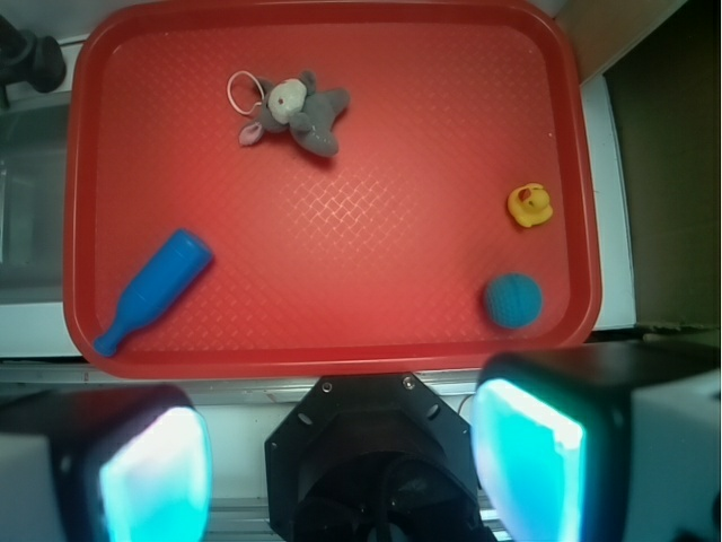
The plush mouse @ (293, 111) is how far from the camera? (Unit: centimetres) Use a full sentence.
The plush mouse @ (293, 111) sits 24.9 cm from the camera.
How far are the crocheted ball @ (513, 300) and the blue bottle @ (152, 291) from each other? (Unit: centimetres) Use a full sentence.
The crocheted ball @ (513, 300) and the blue bottle @ (152, 291) are 25.1 cm apart.
What's the camera depth reading for the blue bottle @ (152, 291)? (Unit: centimetres) Use a full sentence.
In camera coordinates, the blue bottle @ (152, 291) has a depth of 25.4 cm.
The spot at (693, 206) nearer to the lens than the spot at (128, 115)? True or false?
true
Find the distance between the crocheted ball @ (513, 300) and the camera. (Unit: centimetres) Use a full sentence.
Seen from the camera, the crocheted ball @ (513, 300) lies at a depth of 25.7 cm.
